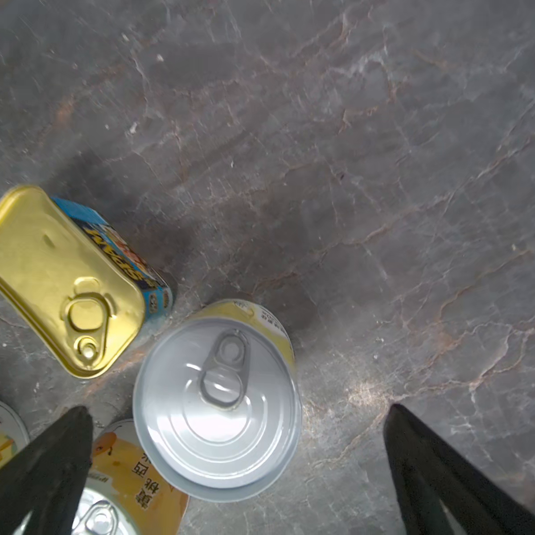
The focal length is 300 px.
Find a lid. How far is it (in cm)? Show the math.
Location: (217, 413)
Opposite edges: (147, 454), (287, 367)
Span in pixels = sqrt((287 - 147)^2 + (454 - 367)^2) = 165 px
True span: about 7.3 cm
Depth = focal length * true span / span in pixels = 300 * 7.3 / 165 = 13.3 cm
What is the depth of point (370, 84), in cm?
18.4
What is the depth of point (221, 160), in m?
0.195
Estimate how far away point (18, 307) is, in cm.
15.9
